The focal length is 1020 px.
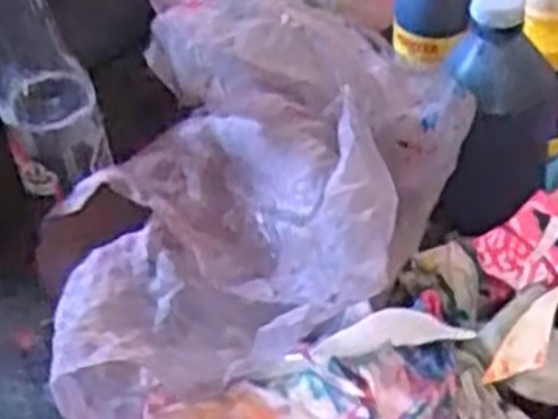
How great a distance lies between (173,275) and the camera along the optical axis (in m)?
0.56

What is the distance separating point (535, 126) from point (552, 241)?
0.11 metres

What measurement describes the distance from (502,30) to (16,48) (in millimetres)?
281

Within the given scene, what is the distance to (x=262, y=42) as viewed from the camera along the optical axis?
644mm

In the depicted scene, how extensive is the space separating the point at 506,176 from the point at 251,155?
170mm

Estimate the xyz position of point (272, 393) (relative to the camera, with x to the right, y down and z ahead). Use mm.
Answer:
(-3, 97, 540)

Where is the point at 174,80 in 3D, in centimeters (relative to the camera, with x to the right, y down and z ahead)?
(-6.0, -7.6, 61.2)

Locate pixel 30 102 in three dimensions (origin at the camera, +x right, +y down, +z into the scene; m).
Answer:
(-0.144, -0.062, 0.621)

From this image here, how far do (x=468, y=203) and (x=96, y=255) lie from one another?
234mm

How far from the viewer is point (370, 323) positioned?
0.53 metres

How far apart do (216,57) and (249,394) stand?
227 millimetres

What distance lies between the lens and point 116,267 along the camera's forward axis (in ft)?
1.88

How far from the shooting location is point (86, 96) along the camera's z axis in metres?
0.63

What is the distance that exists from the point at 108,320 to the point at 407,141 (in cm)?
20.0

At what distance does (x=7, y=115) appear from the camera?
2.014ft

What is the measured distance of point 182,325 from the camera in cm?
56.9

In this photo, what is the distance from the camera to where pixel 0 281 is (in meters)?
0.69

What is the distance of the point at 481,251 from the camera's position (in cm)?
59.5
